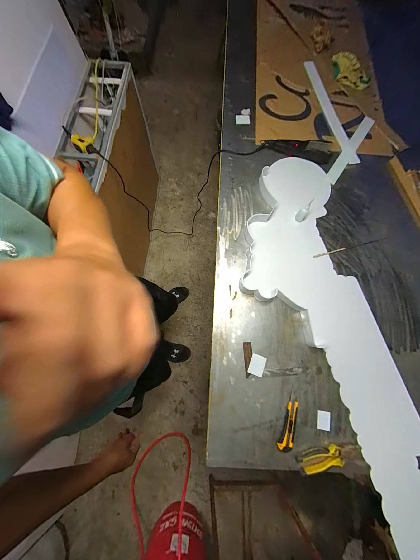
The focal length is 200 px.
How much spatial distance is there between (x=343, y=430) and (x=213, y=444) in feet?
1.324

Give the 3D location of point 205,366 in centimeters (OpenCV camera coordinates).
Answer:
(-3.0, 60.1, 138.6)

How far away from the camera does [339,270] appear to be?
0.788 m

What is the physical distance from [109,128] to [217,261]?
36.50 inches

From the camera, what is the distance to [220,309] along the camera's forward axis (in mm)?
725

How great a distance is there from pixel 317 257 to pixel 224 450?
74.5cm

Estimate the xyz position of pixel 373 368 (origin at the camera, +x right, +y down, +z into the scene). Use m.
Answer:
(0.532, 0.291, 0.662)

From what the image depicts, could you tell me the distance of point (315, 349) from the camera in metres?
0.690

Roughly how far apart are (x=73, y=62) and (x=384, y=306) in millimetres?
1700

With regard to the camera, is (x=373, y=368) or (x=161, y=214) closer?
(x=373, y=368)

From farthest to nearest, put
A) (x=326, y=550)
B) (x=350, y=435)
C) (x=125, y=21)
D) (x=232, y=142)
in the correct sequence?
(x=125, y=21) > (x=326, y=550) > (x=232, y=142) > (x=350, y=435)

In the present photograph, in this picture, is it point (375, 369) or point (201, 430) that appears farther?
point (201, 430)

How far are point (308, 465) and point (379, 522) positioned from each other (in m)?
0.989

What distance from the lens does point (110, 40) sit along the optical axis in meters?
1.784

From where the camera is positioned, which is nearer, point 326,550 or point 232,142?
point 232,142

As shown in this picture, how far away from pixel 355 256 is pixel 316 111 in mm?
848

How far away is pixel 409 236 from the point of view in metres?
0.842

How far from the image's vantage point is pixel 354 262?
2.635ft

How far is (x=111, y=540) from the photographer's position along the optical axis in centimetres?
124.7

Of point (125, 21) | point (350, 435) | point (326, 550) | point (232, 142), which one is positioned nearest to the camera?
point (350, 435)

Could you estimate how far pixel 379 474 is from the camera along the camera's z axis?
0.601m

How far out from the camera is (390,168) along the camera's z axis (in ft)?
3.037

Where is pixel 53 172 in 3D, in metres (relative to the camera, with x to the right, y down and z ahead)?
(-0.202, -0.139, 0.258)
